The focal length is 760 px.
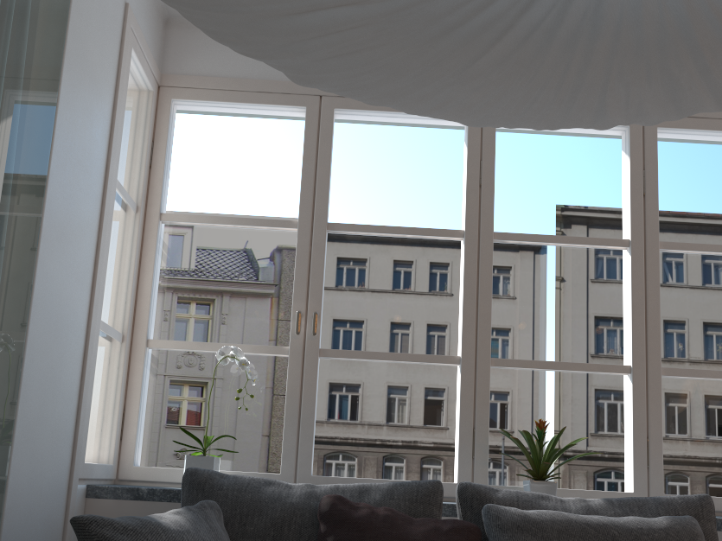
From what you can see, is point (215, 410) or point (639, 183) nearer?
point (639, 183)

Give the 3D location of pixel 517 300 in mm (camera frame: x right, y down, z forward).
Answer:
(11637, 2239, 56904)

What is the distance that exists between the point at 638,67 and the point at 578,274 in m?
54.4

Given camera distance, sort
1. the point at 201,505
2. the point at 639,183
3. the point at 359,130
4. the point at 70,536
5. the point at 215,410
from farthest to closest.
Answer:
1. the point at 215,410
2. the point at 359,130
3. the point at 639,183
4. the point at 70,536
5. the point at 201,505

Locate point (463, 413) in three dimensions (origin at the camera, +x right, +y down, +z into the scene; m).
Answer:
(0.40, 0.56, 2.98)

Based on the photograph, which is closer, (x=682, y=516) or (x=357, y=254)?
(x=682, y=516)

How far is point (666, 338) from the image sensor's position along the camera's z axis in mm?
50065

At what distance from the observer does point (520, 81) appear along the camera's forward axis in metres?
1.15

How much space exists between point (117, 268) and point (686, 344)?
119ft

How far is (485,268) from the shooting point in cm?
314

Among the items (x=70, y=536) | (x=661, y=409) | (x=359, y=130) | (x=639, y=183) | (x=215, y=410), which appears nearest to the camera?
(x=70, y=536)

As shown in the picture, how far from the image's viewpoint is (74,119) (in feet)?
7.89

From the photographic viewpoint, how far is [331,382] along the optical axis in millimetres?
59529

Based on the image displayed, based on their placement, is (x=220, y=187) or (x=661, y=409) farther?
(x=220, y=187)

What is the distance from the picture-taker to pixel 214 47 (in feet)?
11.1

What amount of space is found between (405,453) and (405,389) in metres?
4.87

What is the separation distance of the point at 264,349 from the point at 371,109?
112 cm

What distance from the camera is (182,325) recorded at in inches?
2406

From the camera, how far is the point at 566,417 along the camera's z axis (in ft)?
169

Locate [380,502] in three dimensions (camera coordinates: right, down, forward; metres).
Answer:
(0.06, 0.71, 2.28)

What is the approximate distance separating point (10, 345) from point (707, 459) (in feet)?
169

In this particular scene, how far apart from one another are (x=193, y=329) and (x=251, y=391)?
691 cm

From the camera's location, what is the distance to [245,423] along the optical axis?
193ft
